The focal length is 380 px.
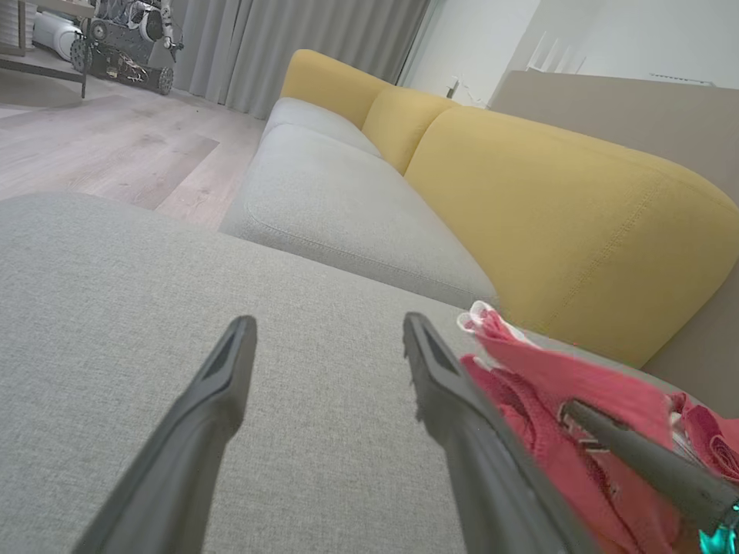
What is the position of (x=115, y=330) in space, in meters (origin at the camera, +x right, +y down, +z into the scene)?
(-0.175, 0.037, 0.239)

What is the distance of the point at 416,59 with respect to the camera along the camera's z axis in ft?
10.235

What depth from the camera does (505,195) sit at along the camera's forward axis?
3.147ft

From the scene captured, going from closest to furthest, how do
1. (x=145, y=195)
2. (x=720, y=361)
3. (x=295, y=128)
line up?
(x=720, y=361)
(x=145, y=195)
(x=295, y=128)

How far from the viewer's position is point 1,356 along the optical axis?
190 mm

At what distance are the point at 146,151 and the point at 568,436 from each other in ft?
6.190

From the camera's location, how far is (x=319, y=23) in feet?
10.506

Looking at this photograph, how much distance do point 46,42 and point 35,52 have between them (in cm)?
17.0

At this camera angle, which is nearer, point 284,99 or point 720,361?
point 720,361

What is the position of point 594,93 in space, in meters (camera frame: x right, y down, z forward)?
(0.704, -0.577, 1.263)

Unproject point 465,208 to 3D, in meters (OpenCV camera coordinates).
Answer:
(0.269, -0.195, 1.115)

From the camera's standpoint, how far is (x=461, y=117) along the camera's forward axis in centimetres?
137.7

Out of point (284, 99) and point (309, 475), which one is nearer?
point (309, 475)

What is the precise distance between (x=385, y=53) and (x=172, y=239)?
3.605m

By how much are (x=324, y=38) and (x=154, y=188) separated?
103.95 inches

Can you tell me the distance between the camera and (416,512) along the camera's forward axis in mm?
223

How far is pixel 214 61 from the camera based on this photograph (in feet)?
10.373

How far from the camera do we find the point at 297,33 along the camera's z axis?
3204 mm

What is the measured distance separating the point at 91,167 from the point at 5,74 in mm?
1245

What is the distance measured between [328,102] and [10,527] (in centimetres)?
289.9

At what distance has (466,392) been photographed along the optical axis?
0.258 ft

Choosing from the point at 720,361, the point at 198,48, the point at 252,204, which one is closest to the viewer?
the point at 252,204

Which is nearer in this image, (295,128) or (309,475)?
(309,475)
